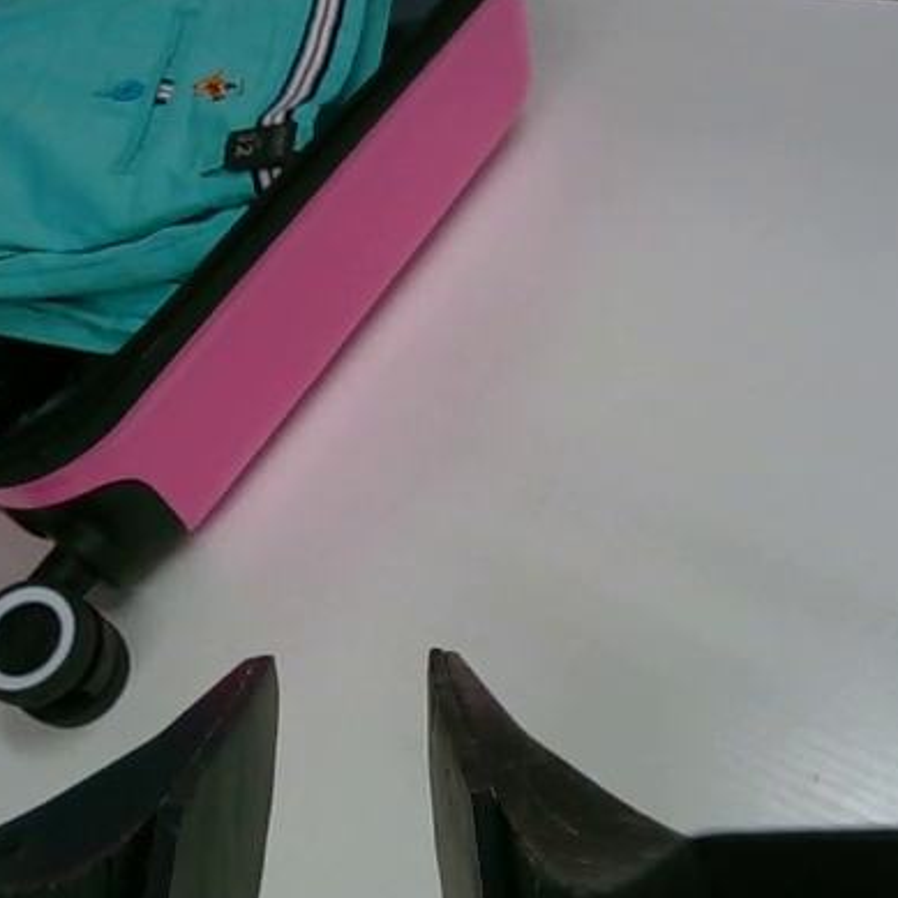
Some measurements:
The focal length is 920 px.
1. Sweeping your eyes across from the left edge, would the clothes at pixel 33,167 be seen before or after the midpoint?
before
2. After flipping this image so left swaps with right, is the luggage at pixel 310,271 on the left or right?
right
